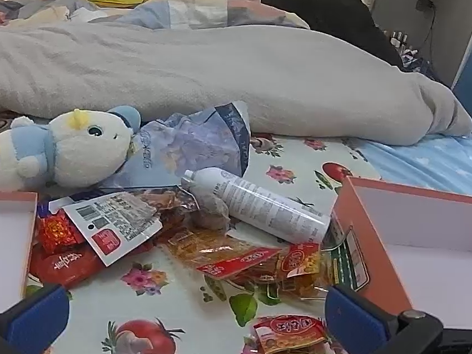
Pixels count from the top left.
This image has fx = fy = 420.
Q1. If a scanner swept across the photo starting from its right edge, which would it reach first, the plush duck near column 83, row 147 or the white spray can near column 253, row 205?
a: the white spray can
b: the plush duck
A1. a

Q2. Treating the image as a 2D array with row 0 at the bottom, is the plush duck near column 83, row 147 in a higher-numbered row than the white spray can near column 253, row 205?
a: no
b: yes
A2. b

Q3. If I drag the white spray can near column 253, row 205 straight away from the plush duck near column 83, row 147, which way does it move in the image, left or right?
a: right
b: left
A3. a

